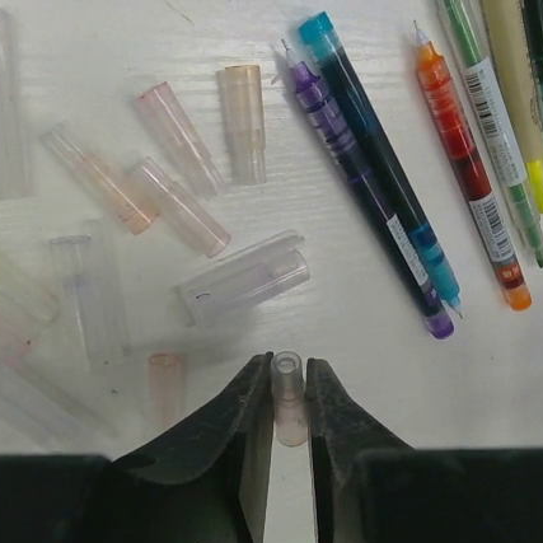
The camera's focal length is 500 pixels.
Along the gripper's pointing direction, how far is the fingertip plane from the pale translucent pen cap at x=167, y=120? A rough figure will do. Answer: 0.05 m
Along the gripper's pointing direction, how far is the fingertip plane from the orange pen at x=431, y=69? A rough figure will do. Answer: 0.08 m
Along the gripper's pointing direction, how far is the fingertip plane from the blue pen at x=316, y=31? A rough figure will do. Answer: 0.07 m
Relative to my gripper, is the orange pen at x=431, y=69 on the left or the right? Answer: right
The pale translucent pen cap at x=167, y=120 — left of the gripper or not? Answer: yes
